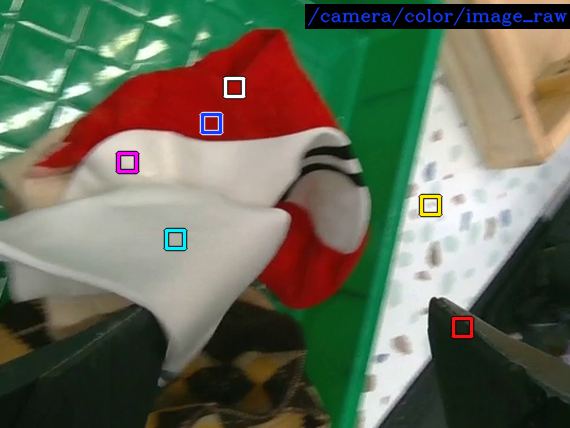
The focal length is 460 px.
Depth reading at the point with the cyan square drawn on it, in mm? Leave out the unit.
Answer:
167
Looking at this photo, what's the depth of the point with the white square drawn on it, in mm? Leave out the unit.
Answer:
242
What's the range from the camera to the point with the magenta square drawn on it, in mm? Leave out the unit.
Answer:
191
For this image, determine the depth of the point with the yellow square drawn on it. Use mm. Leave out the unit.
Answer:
349
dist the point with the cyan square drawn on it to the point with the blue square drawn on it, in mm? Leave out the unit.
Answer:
82
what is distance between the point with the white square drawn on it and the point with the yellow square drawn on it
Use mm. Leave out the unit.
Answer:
186
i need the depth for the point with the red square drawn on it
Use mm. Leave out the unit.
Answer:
108
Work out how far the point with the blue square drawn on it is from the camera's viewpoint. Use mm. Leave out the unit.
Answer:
229
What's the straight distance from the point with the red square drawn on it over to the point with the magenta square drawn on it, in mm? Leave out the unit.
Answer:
144
